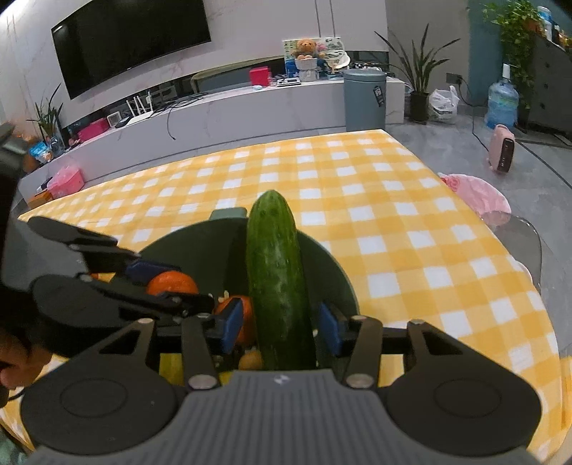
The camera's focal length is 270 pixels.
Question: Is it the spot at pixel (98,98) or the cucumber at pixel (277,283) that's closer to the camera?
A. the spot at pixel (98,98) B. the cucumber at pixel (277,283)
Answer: B

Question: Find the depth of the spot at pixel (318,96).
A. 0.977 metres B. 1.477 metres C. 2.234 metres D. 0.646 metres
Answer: B

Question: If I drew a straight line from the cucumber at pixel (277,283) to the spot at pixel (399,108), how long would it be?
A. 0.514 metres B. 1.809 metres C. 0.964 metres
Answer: B

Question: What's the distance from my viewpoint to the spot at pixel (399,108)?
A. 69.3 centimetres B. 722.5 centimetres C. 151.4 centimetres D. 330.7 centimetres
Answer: C

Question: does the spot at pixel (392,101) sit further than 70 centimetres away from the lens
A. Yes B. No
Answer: A

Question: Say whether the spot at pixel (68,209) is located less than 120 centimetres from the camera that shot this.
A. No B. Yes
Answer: B

